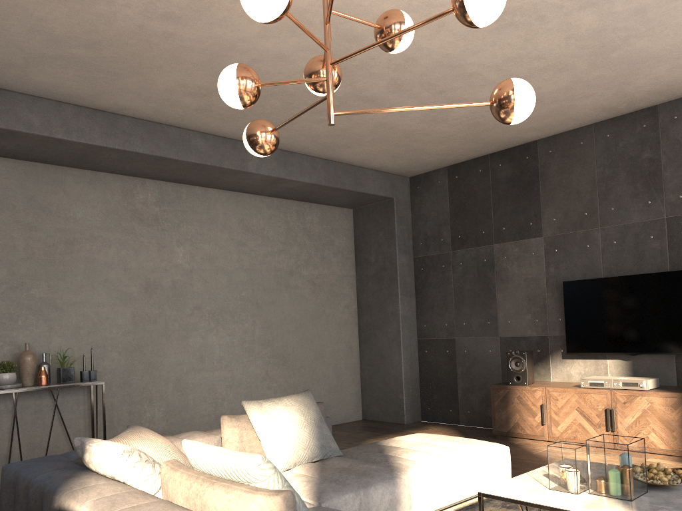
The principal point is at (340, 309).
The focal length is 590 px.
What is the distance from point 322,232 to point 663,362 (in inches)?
158

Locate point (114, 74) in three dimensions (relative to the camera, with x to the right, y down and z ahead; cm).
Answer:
(-161, -167, 419)

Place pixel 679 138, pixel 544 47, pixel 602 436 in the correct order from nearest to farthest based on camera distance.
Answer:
pixel 602 436 < pixel 544 47 < pixel 679 138

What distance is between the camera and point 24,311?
501 cm

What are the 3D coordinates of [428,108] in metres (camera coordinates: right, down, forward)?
(0.38, -0.87, 2.53)

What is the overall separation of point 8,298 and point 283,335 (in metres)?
2.88

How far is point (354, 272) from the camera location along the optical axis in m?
7.69

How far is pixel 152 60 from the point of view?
3.99 m

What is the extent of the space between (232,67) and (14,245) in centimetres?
341

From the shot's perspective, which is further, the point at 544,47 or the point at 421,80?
the point at 421,80

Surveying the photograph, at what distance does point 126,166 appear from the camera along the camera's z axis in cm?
537

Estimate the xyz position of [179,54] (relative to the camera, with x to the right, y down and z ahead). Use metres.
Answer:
(-1.08, -1.70, 3.93)

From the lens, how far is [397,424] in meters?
7.09

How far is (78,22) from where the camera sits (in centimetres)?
348

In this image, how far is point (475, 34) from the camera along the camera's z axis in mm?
3844

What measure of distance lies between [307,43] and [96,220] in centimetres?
277

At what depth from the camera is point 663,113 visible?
5210mm

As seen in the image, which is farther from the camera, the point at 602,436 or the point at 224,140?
the point at 224,140

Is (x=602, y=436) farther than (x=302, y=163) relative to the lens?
No

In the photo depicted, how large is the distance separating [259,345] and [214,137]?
2.32 meters

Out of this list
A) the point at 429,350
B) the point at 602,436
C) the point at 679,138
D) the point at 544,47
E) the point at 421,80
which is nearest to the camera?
the point at 602,436

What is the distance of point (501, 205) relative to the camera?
6422 mm

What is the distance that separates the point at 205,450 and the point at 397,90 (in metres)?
3.55
